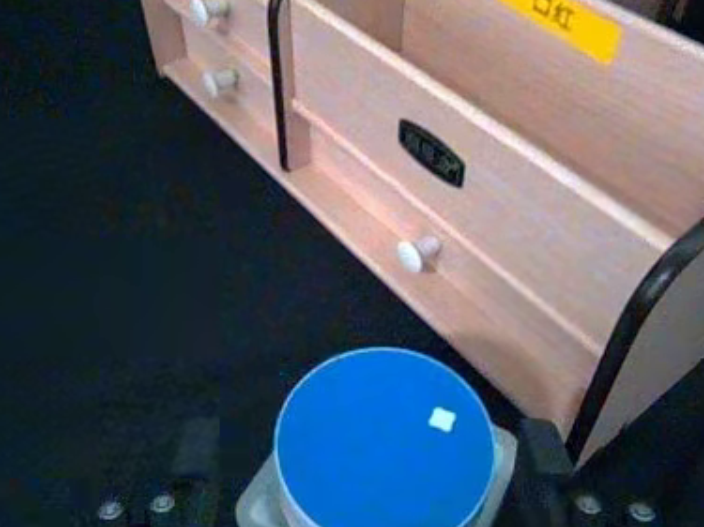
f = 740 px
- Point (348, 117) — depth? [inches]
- 10.5 in
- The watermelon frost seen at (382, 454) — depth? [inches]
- 7.0 in
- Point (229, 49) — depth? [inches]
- 12.5 in
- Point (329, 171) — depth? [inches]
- 12.4 in
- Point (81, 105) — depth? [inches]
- 14.2 in
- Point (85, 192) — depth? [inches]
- 12.6 in
